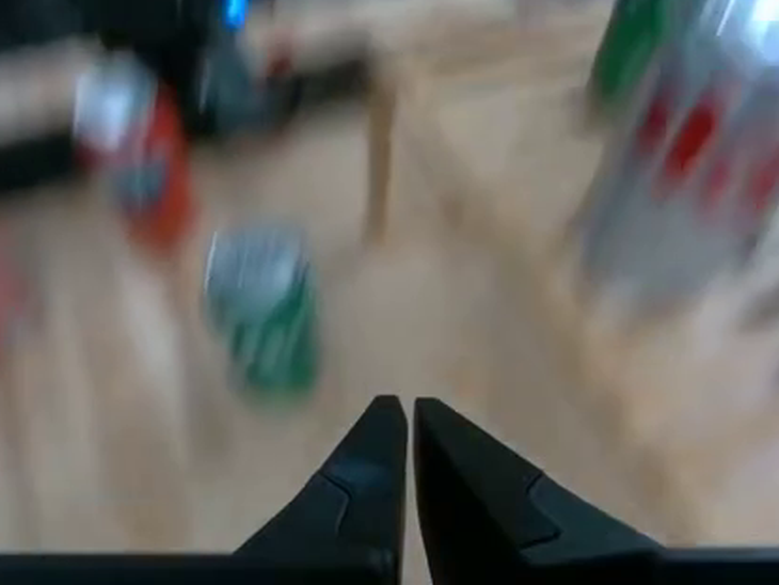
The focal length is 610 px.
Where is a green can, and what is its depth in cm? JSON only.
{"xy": [258, 262], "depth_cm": 33.2}
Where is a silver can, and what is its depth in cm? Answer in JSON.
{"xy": [776, 64], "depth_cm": 16.3}
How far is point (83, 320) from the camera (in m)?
0.455
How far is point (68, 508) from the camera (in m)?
0.382
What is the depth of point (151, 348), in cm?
44.3
